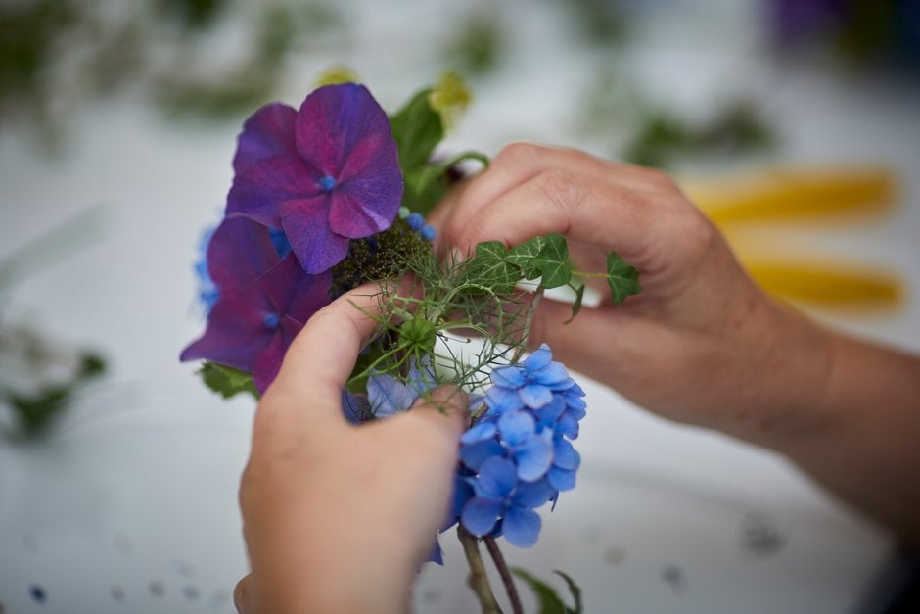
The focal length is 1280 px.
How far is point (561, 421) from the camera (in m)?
0.42
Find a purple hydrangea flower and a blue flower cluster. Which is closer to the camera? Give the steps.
Purple hydrangea flower: pixel (319, 173), depth: about 46.4 cm
Blue flower cluster: pixel (519, 449), depth: about 40.7 cm
Comparison: 40.7 < 46.4
Closer: blue flower cluster
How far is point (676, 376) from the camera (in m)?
0.55
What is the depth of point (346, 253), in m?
0.46
